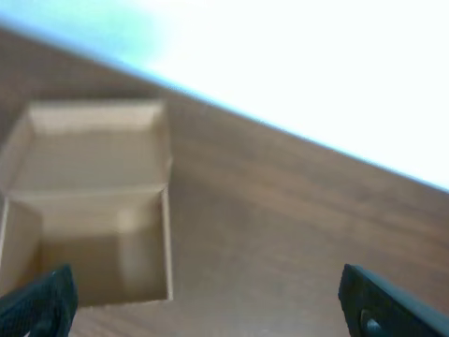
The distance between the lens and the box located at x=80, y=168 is 39.8 centimetres.
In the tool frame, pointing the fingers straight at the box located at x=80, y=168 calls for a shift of 17.2 centimetres to the left and 9.5 centimetres down.
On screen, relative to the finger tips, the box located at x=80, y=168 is higher.
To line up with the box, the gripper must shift left.
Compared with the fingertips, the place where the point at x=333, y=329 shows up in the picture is lower.
